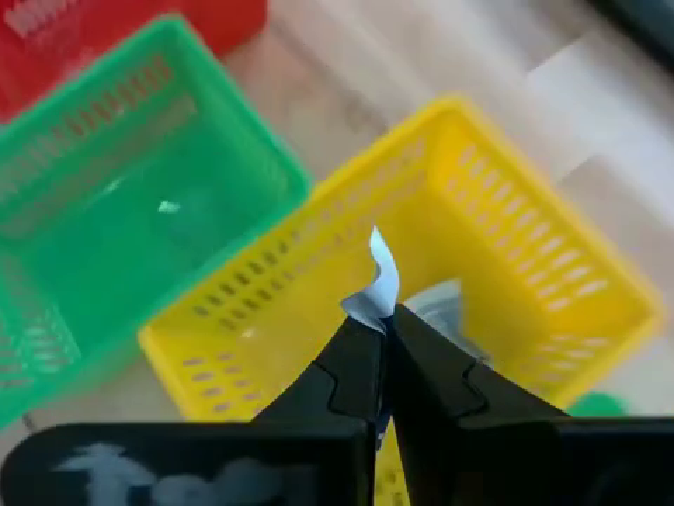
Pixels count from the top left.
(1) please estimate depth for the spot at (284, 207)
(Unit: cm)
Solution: 17.3 centimetres
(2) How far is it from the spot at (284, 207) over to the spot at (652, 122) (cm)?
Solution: 19.2 centimetres
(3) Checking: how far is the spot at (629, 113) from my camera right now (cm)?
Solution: 22.8 centimetres
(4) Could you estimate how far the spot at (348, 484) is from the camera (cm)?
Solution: 3.7 centimetres
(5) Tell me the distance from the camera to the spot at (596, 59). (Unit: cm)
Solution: 23.7 centimetres
